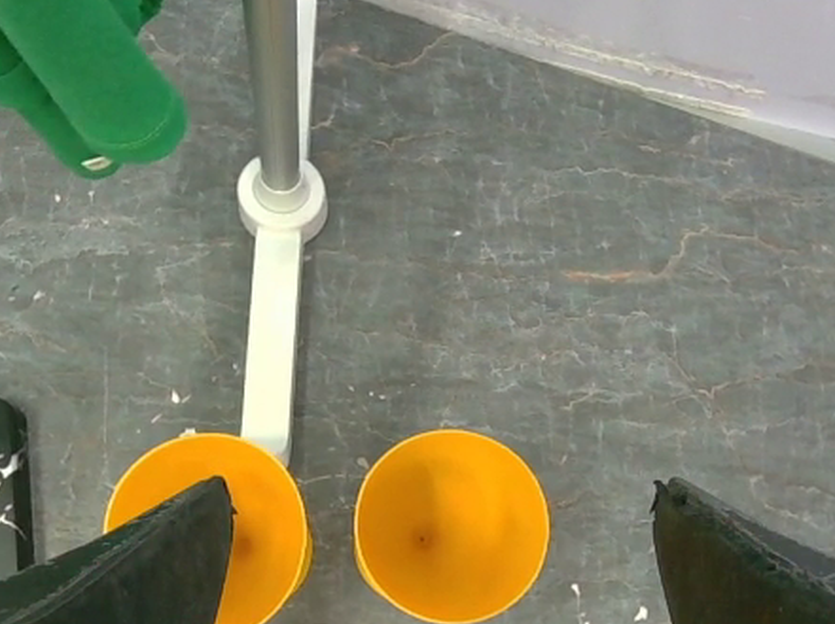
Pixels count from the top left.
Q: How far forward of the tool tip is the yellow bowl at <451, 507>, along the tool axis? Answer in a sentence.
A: Along the gripper's pointing direction, the yellow bowl at <451, 507> lies ahead of the fingertips by 0.134 m.
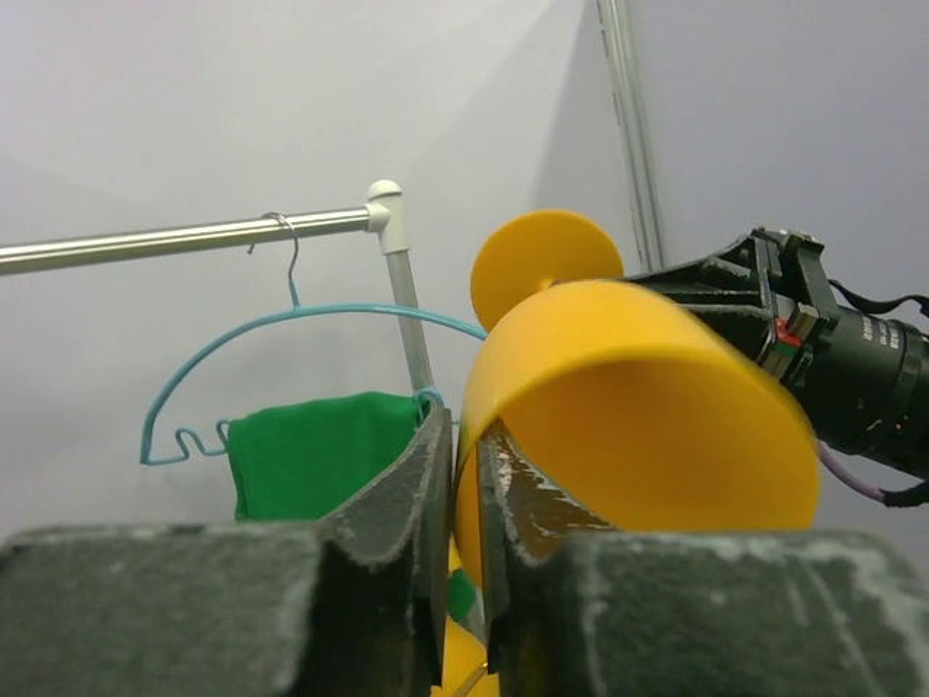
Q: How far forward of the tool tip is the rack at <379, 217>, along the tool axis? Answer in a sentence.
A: Along the gripper's pointing direction, the rack at <379, 217> lies ahead of the fingertips by 0.315 m.
